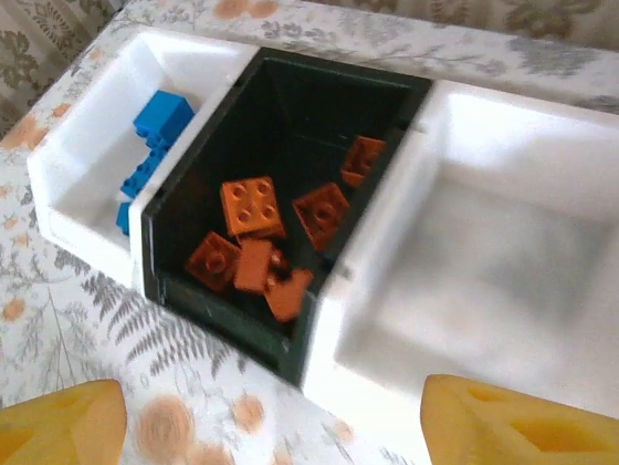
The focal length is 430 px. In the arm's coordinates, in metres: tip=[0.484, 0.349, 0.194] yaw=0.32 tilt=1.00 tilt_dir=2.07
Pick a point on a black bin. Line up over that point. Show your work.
Black bin: at (232, 323)
Where the gripper would land: (357, 451)
Error right in the picture: about -0.059 m
Error up in the picture: about 0.066 m
Picture right, in the arm's axes = (cos(yaw), sin(yaw)) = (cos(0.32), sin(0.32)) = (0.949, 0.315)
Picture up, in the arm's axes = (-sin(yaw), cos(yaw)) = (-0.315, 0.949)
Move = error right * picture right + error up * picture up = -0.059 * (0.949, 0.315) + 0.066 * (-0.315, 0.949) = (-0.077, 0.044) m
Goal = tip + move = (0.484, 0.349) + (-0.077, 0.044) = (0.407, 0.393) m
Length of the move = sqrt((-0.077)^2 + 0.044^2) = 0.089 m
Lined up already (within 0.02 m)? 0.089 >= 0.02, so no
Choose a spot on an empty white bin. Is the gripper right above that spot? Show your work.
Empty white bin: at (486, 246)
Where the gripper would land: (357, 451)
Error right in the picture: about 0.093 m
Error up in the picture: about 0.108 m
Picture right, in the arm's axes = (cos(yaw), sin(yaw)) = (cos(0.32), sin(0.32)) = (0.949, 0.315)
Picture up, in the arm's axes = (-sin(yaw), cos(yaw)) = (-0.315, 0.949)
Move = error right * picture right + error up * picture up = 0.093 * (0.949, 0.315) + 0.108 * (-0.315, 0.949) = (0.054, 0.132) m
Goal = tip + move = (0.484, 0.349) + (0.054, 0.132) = (0.538, 0.481) m
Length of the move = sqrt(0.054^2 + 0.132^2) = 0.143 m
Lined up (within 0.02 m)? 0.143 >= 0.02, so no
